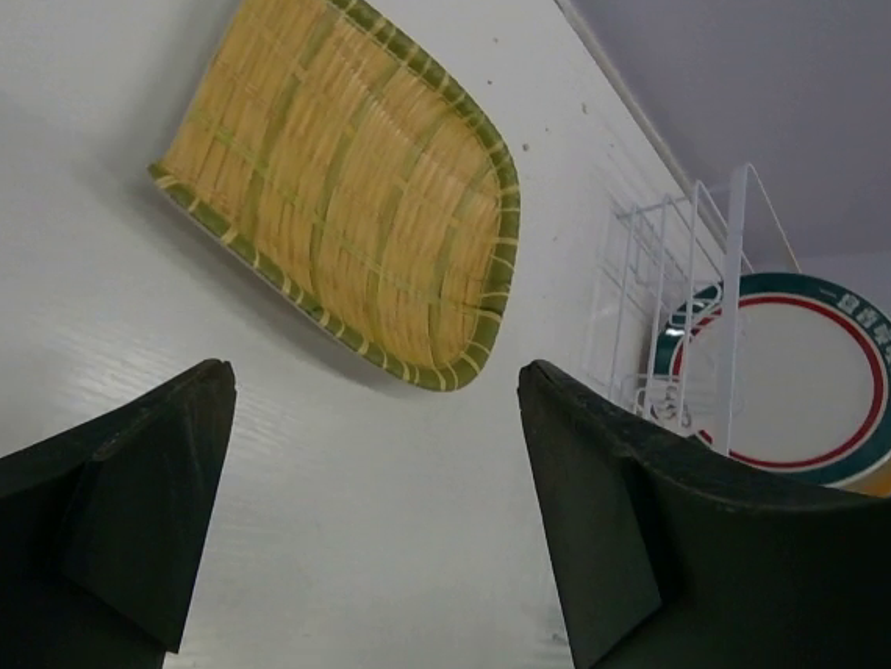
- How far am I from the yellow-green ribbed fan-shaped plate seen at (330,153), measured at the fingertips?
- Estimated at 17.4 cm.
